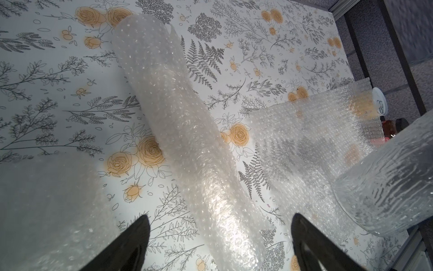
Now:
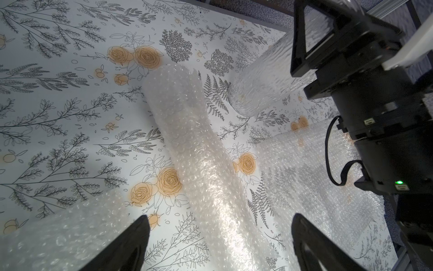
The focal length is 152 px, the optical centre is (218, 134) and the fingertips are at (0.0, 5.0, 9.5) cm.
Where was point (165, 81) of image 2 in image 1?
[134, 32]
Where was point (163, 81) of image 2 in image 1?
[132, 32]
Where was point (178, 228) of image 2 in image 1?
[162, 200]
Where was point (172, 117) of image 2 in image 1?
[144, 74]
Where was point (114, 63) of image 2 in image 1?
[83, 24]
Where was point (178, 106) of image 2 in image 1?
[149, 60]
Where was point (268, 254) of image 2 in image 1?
[263, 227]
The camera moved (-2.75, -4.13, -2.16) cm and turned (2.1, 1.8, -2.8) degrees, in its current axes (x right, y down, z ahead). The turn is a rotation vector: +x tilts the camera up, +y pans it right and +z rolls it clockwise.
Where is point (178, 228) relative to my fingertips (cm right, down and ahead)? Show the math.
Same point in image 1: (162, 200)
Lens distortion: small
Corrected for the turn = (162, 200) rotated by (-2.1, -1.8, 2.8) degrees = (152, 205)
Disparity in x = 152 − 178 = -26 px
Pixels from centre = 152 − 218 = -66 px
Depth = (focal length × move right − pixels from centre × move ahead) / disparity = (152 × (-2.75) − (-66) × (-2.16)) / (-26) = (-418 − 142.56) / (-26) = -560.56 / (-26) = 21.6 cm
Right of the camera ≈ -5.7 cm
Down from the camera ≈ 12.5 cm
From the fingertips = (right, down, depth) − fingertips = (-5.7, 12.5, 21.6) − (0.0, 5.0, 9.5) = (-5.7, 7.5, 12.1) cm
Would closing now pinch that exact spot? no
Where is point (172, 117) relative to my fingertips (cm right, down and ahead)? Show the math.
Same point in image 1: (144, 74)
Lens distortion: small
Corrected for the turn = (144, 74) rotated by (-2.1, -1.8, 2.8) degrees = (142, 76)
Disparity in y = 76 − 117 = -41 px
Pixels from centre = 76 − 134 = -58 px
Depth = (focal length × move down − pixels from centre × move ahead) / disparity = (152 × (-4.13) − (-58) × (-2.16)) / (-41) = (-627.76 − 125.28) / (-41) = -753.04 / (-41) = 18.4 cm
Right of the camera ≈ -5.5 cm
Down from the camera ≈ -1.9 cm
From the fingertips = (right, down, depth) − fingertips = (-5.5, -1.9, 18.4) − (0.0, 5.0, 9.5) = (-5.5, -6.9, 8.9) cm
Would closing now pinch that exact spot? no
